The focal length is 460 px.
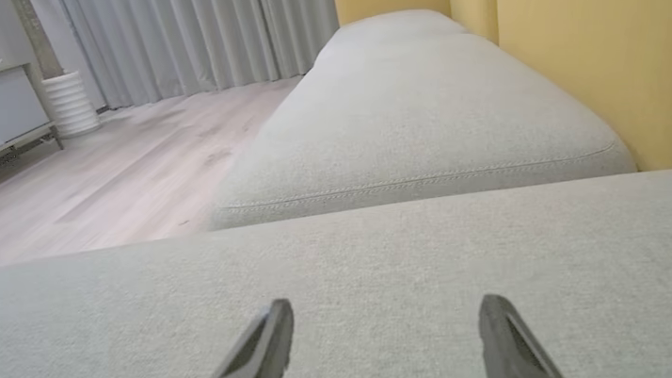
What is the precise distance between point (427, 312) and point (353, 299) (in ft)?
0.15

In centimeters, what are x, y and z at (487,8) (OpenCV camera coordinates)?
(48.6, -56.9, 156.4)

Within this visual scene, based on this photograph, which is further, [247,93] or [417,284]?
[247,93]

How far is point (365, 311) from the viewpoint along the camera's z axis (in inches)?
9.97

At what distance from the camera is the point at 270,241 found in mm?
375

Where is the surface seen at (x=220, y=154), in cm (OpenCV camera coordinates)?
(-49.7, -14.2, 214.0)

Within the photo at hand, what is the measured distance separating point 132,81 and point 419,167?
3.76m

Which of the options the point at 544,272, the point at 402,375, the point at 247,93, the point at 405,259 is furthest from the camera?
the point at 247,93

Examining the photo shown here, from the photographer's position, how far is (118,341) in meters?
0.28

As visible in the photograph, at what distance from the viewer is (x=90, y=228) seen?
1.61m

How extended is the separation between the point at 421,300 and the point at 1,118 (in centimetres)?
290.5

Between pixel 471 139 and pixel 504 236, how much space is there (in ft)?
0.97

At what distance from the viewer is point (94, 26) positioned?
12.265 ft

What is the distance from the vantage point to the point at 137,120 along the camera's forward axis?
335.5 cm

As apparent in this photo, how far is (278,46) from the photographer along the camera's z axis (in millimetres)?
3666

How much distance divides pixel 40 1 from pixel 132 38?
0.57 m

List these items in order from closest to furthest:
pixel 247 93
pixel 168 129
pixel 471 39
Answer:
pixel 471 39 → pixel 168 129 → pixel 247 93

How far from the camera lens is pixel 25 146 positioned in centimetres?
308.8

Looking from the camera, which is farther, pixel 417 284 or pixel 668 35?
pixel 668 35

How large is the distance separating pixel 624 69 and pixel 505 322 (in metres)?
0.64

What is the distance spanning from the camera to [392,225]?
36.1 cm

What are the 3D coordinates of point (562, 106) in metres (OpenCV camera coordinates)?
(0.316, -0.116, 0.652)
